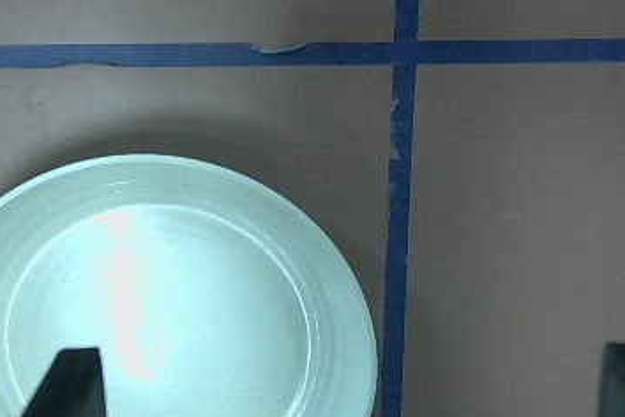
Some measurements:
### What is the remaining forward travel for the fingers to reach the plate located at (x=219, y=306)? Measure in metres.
roughly 0.201 metres

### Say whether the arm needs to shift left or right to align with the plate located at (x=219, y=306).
left

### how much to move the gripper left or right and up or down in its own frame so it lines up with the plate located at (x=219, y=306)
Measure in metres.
0.048 metres left / 0.067 metres down

